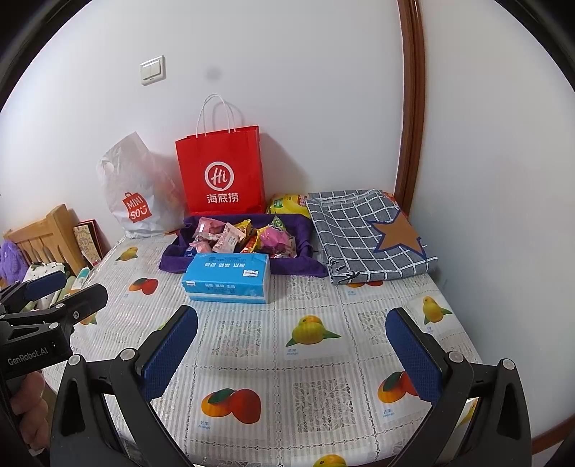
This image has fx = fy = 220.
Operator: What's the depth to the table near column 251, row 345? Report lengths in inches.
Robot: 12.5 in
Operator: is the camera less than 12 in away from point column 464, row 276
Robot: No
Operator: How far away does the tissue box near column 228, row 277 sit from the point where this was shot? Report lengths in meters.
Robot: 0.369 m
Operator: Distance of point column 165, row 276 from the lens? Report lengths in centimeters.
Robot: 45.2 cm
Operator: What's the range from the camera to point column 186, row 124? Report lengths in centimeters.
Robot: 55.2 cm
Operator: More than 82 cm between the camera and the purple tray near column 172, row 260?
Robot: No
